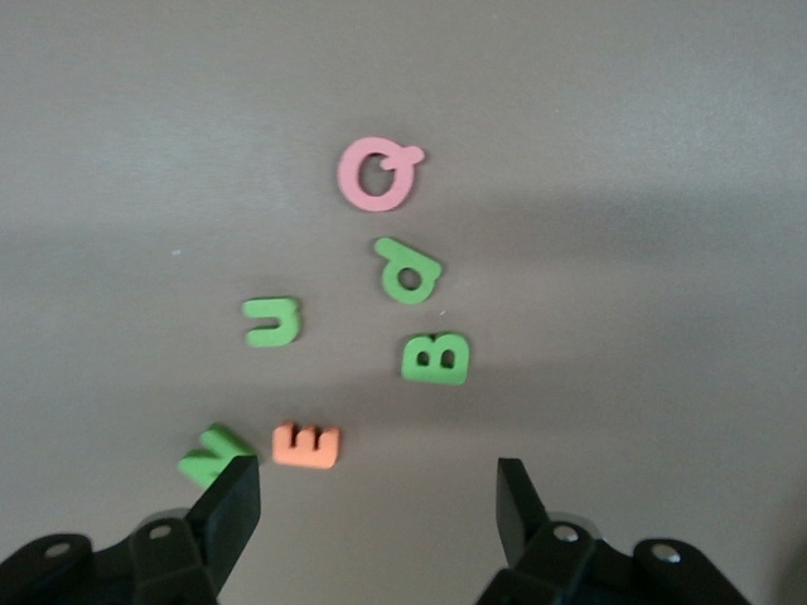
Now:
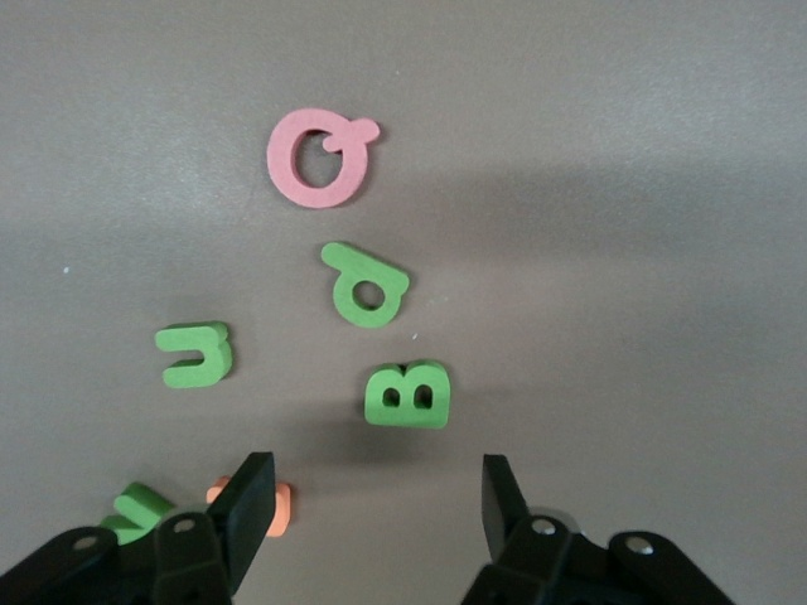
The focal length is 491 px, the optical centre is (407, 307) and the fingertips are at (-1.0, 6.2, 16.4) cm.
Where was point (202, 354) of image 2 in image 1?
[278, 321]
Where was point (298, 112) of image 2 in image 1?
[363, 140]
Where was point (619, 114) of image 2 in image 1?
[605, 148]
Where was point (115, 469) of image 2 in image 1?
[201, 411]
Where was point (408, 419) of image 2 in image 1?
[435, 376]
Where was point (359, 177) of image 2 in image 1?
[407, 189]
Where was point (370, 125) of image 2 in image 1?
[417, 151]
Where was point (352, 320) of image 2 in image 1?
[396, 298]
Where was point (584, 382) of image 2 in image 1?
[578, 357]
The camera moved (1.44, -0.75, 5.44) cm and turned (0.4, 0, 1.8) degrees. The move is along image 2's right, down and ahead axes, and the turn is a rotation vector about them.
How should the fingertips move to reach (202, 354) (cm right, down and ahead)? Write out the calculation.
In image 1: (278, 321)
Lens distortion: small
Without the rotation = (278, 321) rotated by (-0.4, 0, -1.8) degrees = (279, 328)
Disparity in x = 279 − 202 = 77 px
Pixels from centre = 279 − 407 = -128 px
Depth = (focal length × move right − pixels from centre × move ahead) ÷ disparity = (491 × 1.44 − (-128) × 5.44) ÷ 77 = (707.04 − (-696.32)) ÷ 77 = 1403.36 ÷ 77 = 18.2 cm
Right of the camera = (x − centre x) × depth ÷ focal length = (202 − 407) × 18.2 ÷ 491 = -7.6 cm
Down from the camera = (y − centre y) × depth ÷ focal length = (354 − 307) × 18.2 ÷ 491 = 1.7 cm
From the fingertips = (right, down, depth) − fingertips = (-7.6, 1.7, 18.2) − (-1.0, 6.2, 16.4) = (-6.6, -4.5, 1.8) cm
Would the fingertips close on that exact spot? no
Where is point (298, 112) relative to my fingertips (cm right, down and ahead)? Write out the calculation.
In image 1: (363, 140)
Lens distortion: small
Without the rotation = (363, 140) rotated by (-0.4, 0, -1.8) degrees = (358, 145)
Disparity in x = 358 − 298 = 60 px
Pixels from centre = 358 − 407 = -49 px
Depth = (focal length × move right − pixels from centre × move ahead) ÷ disparity = (491 × 1.44 − (-49) × 5.44) ÷ 60 = (707.04 − (-266.56)) ÷ 60 = 973.6 ÷ 60 = 16.2 cm
Right of the camera = (x − centre x) × depth ÷ focal length = (298 − 407) × 16.2 ÷ 491 = -3.6 cm
Down from the camera = (y − centre y) × depth ÷ focal length = (112 − 307) × 16.2 ÷ 491 = -6.4 cm
From the fingertips = (right, down, depth) − fingertips = (-3.6, -6.4, 16.2) − (-1.0, 6.2, 16.4) = (-2.6, -12.6, -0.2) cm
Would the fingertips close on that exact spot? no
